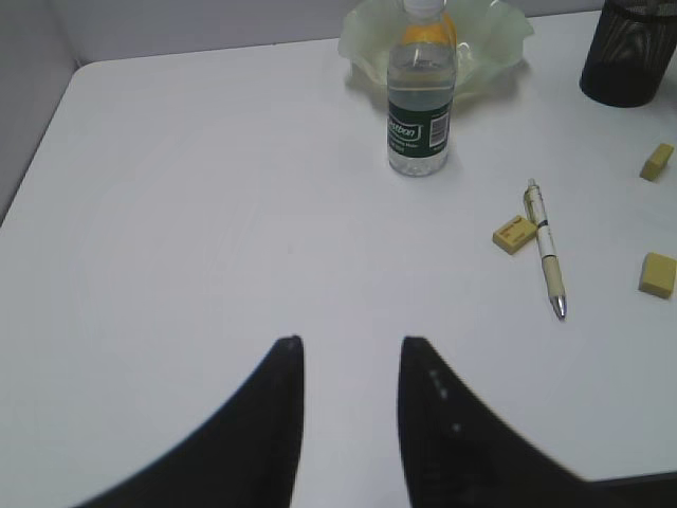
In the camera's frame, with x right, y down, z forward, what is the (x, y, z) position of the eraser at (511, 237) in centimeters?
(14.4, 0.1, 43.3)
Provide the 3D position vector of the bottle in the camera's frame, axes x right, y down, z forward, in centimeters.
(6.8, -13.9, 42.7)
